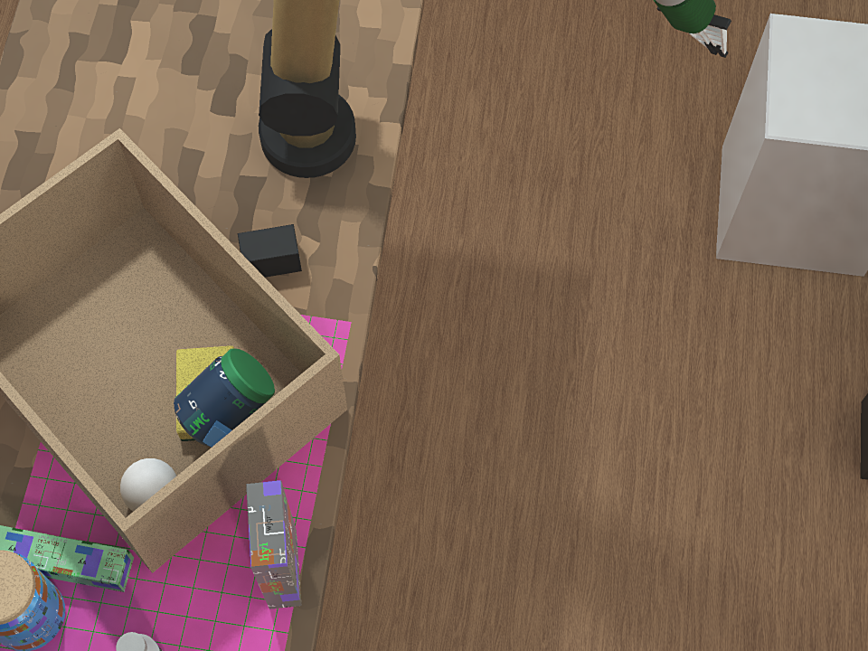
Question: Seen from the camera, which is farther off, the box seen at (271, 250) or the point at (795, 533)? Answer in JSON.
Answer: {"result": "point at (795, 533)"}

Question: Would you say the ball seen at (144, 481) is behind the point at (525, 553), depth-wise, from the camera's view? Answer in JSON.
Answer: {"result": false}

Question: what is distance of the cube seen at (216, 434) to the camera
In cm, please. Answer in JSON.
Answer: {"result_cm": 157}

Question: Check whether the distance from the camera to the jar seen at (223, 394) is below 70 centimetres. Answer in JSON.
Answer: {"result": false}

